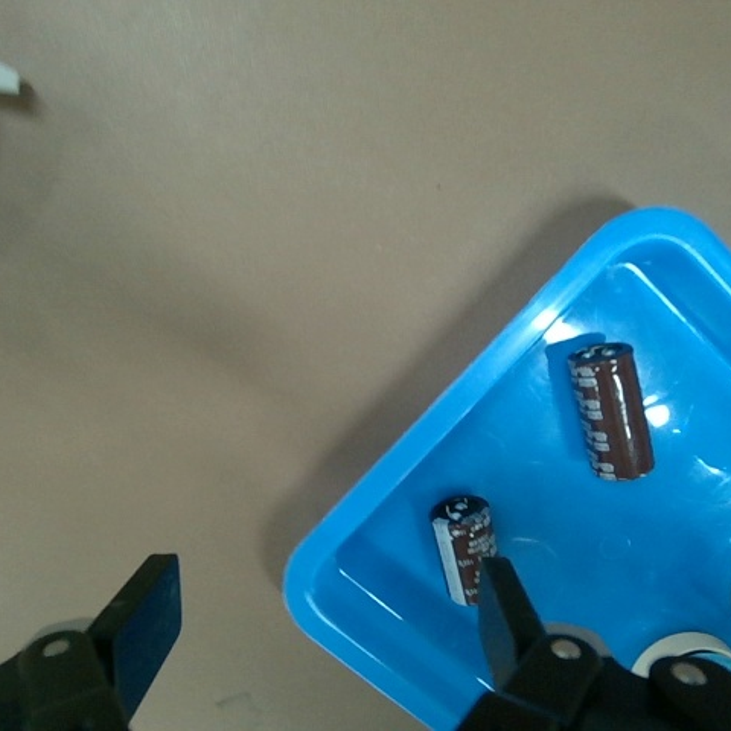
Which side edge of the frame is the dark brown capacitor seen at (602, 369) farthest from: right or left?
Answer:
left
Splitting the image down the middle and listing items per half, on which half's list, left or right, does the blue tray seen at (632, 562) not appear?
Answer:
left
